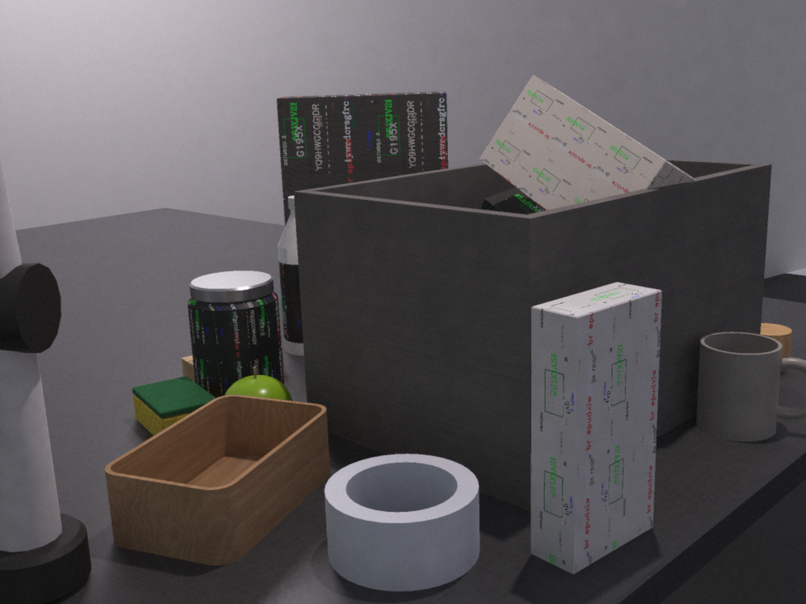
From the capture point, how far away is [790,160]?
5.062 m

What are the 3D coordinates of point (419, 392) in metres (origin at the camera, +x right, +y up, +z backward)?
(0.014, -0.073, -0.739)

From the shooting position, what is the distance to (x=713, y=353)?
786 mm

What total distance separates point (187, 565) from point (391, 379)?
22.7 cm

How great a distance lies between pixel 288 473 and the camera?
2.242ft

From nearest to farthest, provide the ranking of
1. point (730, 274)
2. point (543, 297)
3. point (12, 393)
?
point (12, 393)
point (543, 297)
point (730, 274)

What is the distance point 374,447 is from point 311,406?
0.078m

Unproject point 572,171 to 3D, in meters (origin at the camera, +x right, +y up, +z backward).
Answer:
(0.146, 0.113, -0.788)

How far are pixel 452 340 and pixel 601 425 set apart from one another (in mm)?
154

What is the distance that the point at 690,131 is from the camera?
4.529m

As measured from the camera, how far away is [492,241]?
0.652m

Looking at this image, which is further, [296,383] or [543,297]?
[296,383]

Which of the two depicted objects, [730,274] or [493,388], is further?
[730,274]

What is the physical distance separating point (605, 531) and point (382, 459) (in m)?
0.164

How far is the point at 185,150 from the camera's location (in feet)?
10.027

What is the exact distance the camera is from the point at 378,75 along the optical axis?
3.434 m

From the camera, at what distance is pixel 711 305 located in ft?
2.746
